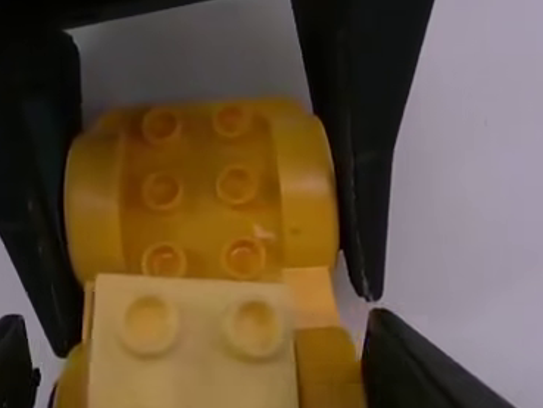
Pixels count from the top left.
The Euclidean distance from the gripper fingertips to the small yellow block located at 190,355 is 5 millimeters.
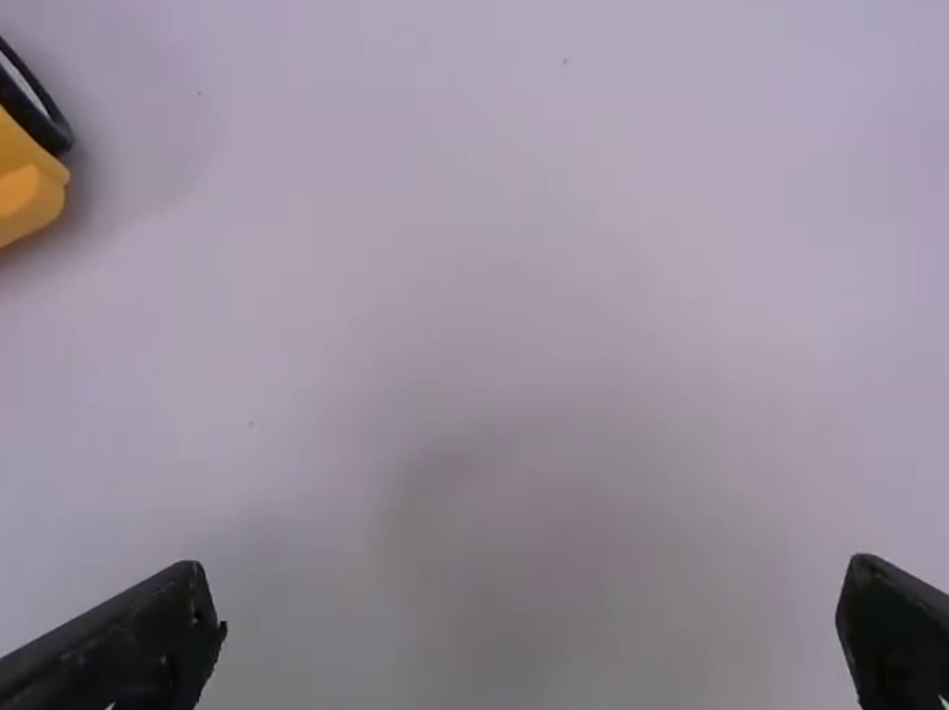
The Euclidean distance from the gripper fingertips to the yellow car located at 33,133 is 113 millimeters.
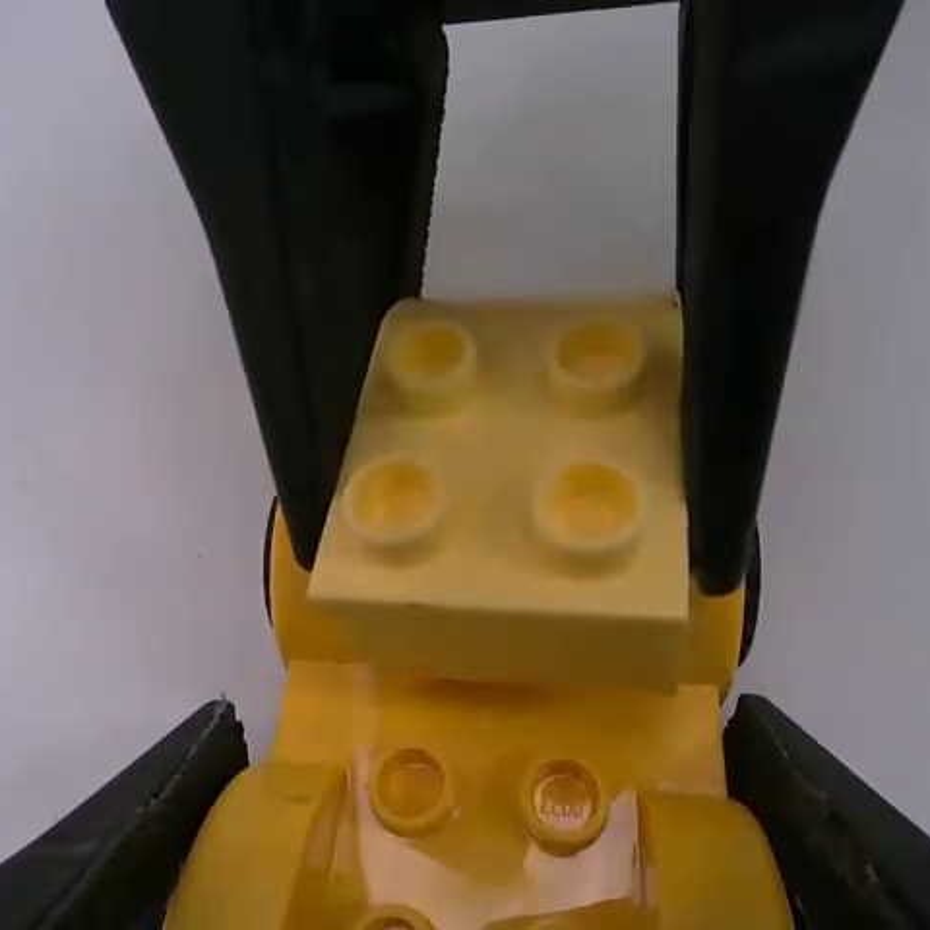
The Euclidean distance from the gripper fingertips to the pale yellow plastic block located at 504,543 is 35 millimeters.
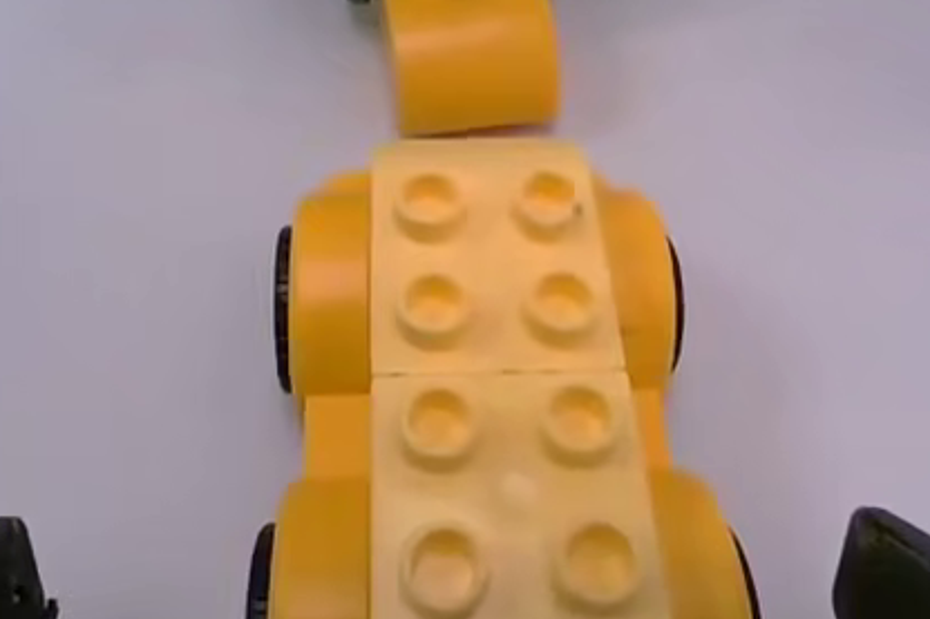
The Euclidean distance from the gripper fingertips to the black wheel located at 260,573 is 23 millimeters.
